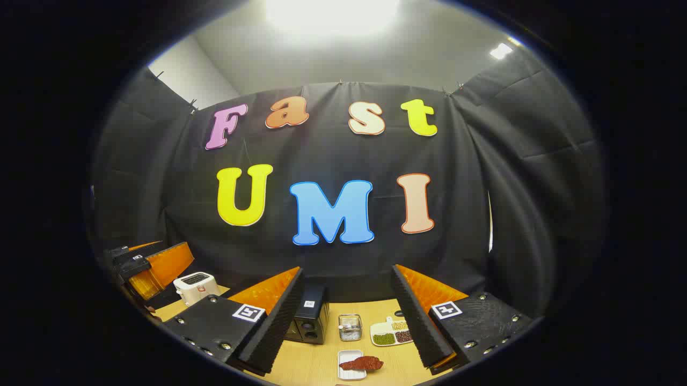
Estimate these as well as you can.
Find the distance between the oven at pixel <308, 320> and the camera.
13.3 in.
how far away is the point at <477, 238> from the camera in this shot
25.6 in.
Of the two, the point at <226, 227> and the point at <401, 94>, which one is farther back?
The point at <401, 94>.
